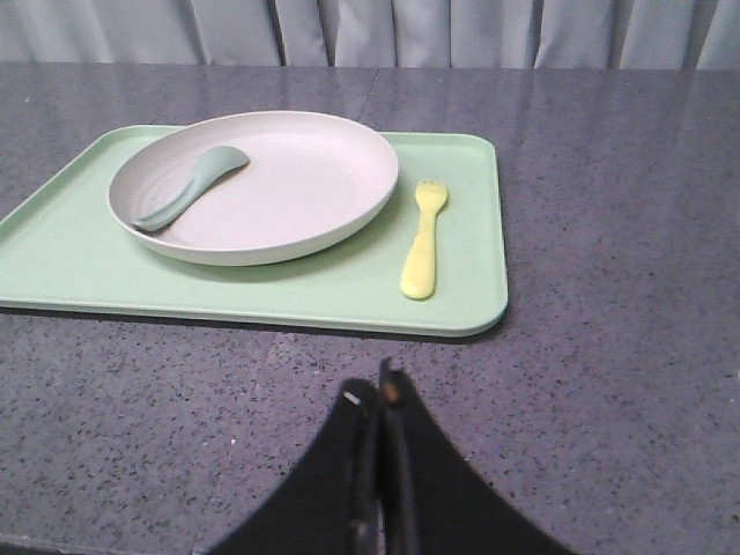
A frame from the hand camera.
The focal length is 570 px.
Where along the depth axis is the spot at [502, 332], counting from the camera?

Around 341 millimeters.

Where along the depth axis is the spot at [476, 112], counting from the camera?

Around 613 millimeters.

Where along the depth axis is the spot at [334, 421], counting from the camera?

Around 93 millimeters.

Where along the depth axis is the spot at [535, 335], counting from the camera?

Around 337 millimeters.

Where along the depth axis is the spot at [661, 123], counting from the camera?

Around 570 millimeters.

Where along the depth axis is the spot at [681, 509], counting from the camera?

Around 249 millimeters.

